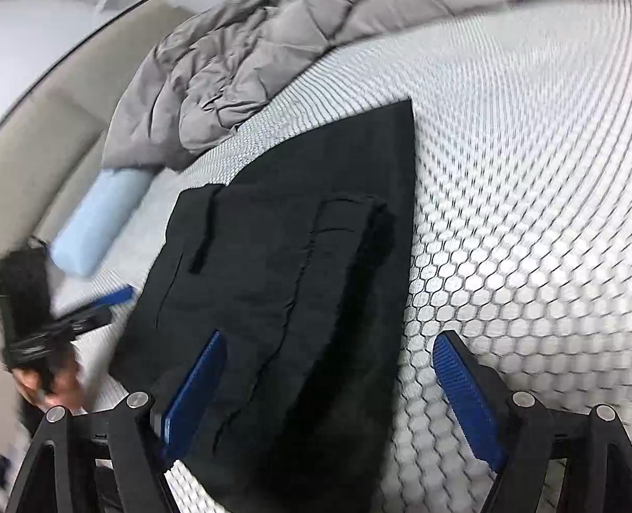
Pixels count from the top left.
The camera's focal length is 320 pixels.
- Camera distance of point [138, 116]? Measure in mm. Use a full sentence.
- From where the picture was taken, point [138, 116] is about 787 mm away.
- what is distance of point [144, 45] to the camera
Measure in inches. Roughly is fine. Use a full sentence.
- The depth of point [144, 45] is 52 in.
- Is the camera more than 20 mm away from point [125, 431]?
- Yes
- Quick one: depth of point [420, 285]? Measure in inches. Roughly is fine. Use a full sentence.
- Measured from the camera, point [420, 285] is 6 in away.
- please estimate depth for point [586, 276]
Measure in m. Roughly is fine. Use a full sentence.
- Point [586, 276] appears at a camera distance of 0.10 m.
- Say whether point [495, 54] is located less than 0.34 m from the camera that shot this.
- Yes
